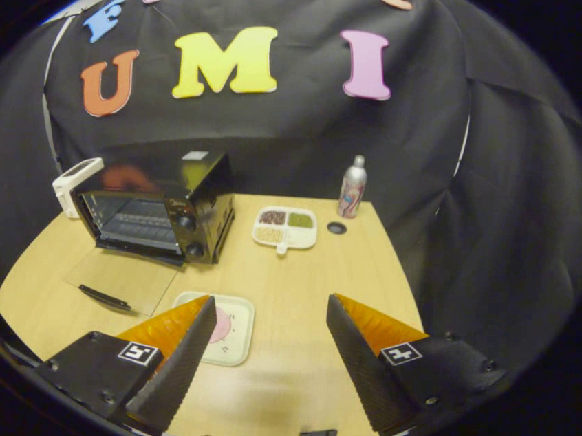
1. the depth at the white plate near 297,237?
0.535 meters
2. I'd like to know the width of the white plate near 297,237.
0.162 meters
